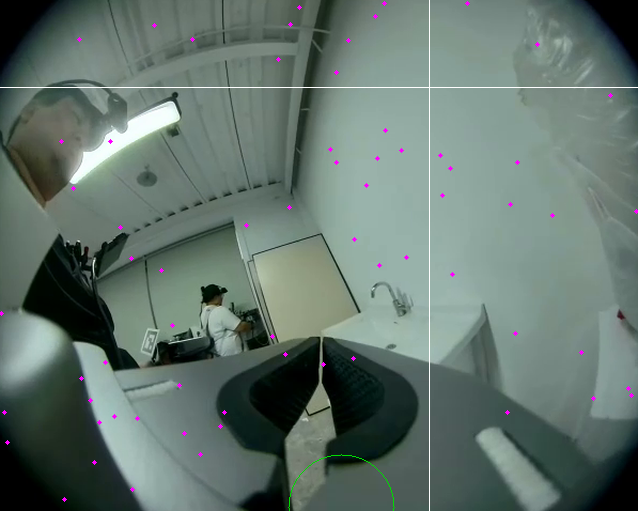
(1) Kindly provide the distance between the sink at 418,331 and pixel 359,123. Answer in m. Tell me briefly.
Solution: Around 1.16 m, point to point.
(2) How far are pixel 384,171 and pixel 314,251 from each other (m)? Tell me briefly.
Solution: About 1.24 m apart.
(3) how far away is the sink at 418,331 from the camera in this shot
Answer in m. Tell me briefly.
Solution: Around 0.63 m.
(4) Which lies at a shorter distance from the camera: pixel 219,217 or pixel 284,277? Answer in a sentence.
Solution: The closer one is pixel 284,277.
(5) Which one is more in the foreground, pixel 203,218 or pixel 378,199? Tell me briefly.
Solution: Pixel 378,199, I think.
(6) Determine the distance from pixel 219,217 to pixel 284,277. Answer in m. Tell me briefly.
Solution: 1.49 m or so.
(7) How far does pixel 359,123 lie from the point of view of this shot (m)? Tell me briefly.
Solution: Close to 0.79 m.
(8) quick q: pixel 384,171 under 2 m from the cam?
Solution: Yes
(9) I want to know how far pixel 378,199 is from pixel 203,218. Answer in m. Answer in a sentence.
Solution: That's roughly 2.48 m.
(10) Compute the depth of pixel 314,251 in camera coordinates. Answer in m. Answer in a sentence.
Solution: The camera is 1.89 m from pixel 314,251.
